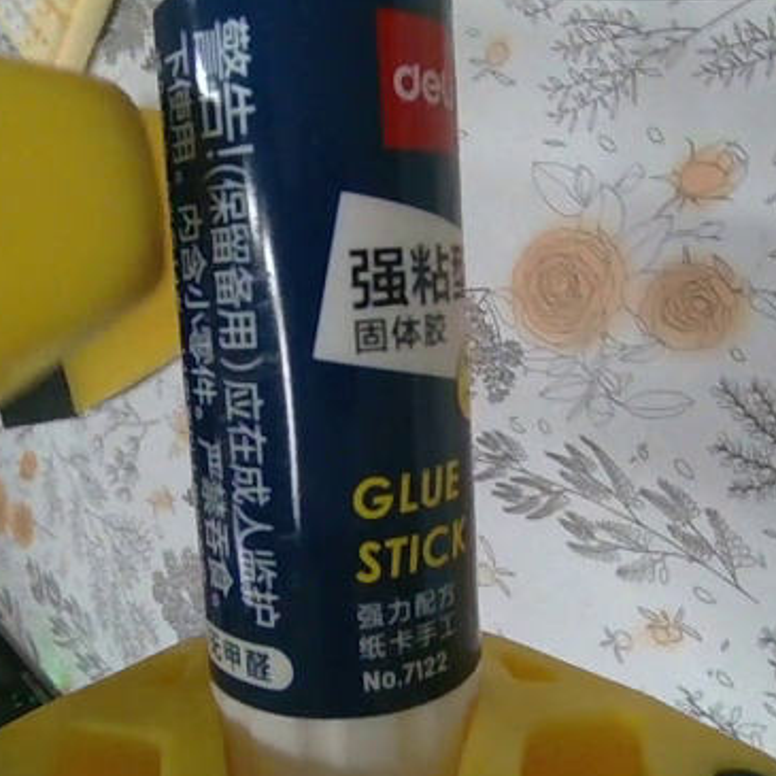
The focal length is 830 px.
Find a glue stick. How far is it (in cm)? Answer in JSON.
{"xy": [305, 347], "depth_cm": 6.1}
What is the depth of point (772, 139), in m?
0.231
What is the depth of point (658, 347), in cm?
25.3
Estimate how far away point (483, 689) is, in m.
0.077
